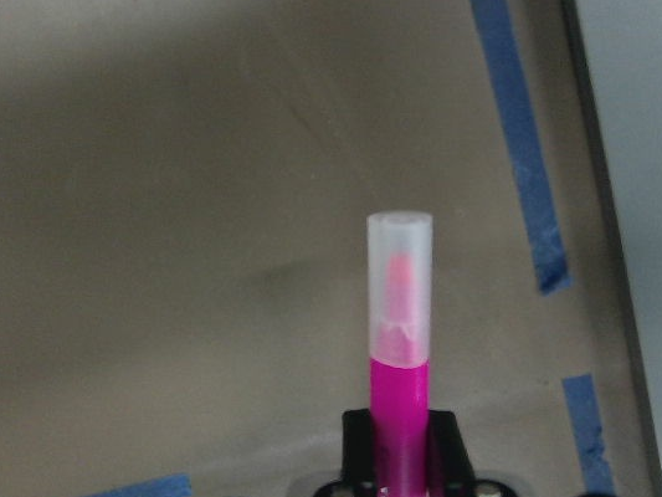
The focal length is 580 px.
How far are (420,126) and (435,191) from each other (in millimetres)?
21

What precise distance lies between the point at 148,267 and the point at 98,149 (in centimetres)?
3.9

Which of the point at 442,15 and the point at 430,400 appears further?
the point at 430,400

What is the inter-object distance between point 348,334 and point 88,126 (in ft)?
0.34

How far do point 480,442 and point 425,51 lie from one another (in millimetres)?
130

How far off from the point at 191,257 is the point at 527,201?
10.6 cm

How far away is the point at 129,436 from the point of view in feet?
0.66

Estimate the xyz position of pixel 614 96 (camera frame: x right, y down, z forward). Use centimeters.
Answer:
(8.0, -4.3, 15.9)

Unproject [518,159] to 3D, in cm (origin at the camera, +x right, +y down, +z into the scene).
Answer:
(5.7, -2.7, 17.3)

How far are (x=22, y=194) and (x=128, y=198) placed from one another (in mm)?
32

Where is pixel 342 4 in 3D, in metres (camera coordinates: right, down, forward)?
(0.003, -0.070, 0.164)

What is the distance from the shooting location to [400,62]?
6.59 inches

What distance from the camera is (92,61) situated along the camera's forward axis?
0.17m

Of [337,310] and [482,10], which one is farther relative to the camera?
[337,310]

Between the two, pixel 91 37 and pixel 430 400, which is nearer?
pixel 91 37

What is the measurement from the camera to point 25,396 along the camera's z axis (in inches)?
7.80

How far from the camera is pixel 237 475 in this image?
20.3cm

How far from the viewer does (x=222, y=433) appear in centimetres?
19.9

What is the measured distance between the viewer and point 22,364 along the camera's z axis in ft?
0.64

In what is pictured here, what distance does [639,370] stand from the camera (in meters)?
0.18

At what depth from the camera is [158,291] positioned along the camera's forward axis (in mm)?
187
